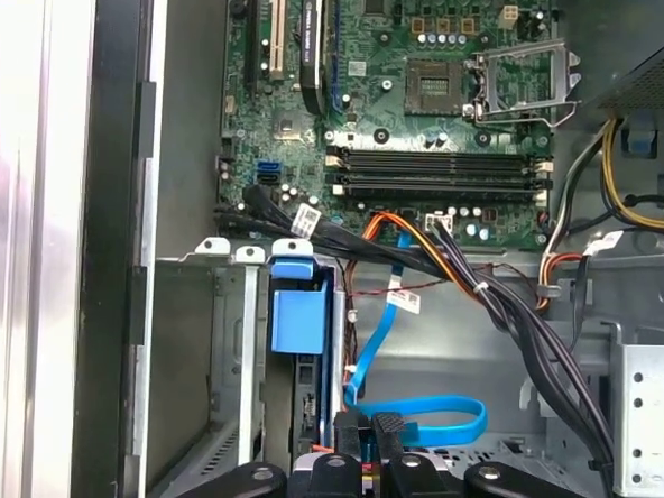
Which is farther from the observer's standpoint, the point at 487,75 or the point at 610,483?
the point at 487,75

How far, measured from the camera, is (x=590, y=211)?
1.087 feet

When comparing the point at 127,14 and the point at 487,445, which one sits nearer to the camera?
the point at 127,14

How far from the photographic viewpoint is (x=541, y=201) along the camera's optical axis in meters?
0.320

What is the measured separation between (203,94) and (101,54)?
0.121 metres

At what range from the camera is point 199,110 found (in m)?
0.289

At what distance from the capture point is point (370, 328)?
1.104 ft

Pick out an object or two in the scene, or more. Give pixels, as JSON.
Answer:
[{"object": "blue cable", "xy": [443, 436]}]

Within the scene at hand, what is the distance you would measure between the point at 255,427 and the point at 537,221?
244 mm

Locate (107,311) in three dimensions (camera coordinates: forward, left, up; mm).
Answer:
(175, 89, -25)

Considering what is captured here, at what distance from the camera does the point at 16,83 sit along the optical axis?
0.373 metres

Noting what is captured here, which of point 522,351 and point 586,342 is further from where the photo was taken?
point 586,342

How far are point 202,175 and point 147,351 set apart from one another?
14.8 cm

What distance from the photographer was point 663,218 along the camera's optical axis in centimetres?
32.6

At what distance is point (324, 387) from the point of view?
194 mm

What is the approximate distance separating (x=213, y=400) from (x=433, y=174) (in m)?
0.237

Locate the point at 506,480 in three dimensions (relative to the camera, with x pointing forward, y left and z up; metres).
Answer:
(0.104, -0.042, -0.056)

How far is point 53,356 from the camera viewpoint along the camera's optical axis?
0.355 metres
